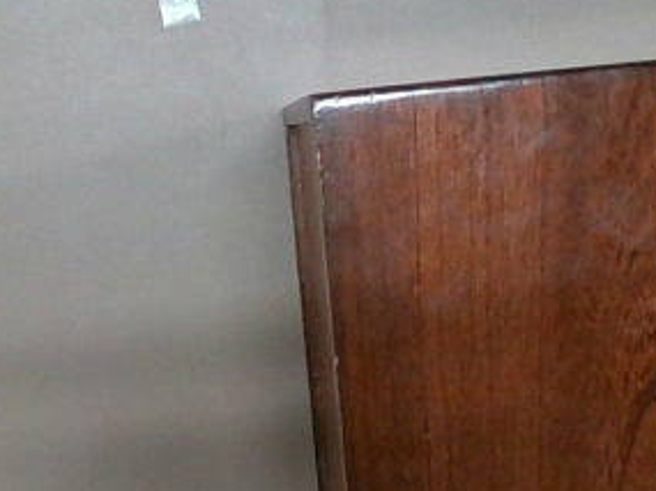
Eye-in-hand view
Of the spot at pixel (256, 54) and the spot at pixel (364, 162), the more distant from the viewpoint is the spot at pixel (256, 54).
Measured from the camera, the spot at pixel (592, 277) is 395 mm away.
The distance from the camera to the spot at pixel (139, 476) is 590 mm.
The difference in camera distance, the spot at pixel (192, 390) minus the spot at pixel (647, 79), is 200 mm.
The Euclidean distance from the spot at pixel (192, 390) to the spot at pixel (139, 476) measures 69 mm.
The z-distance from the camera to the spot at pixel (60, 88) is 559 mm.
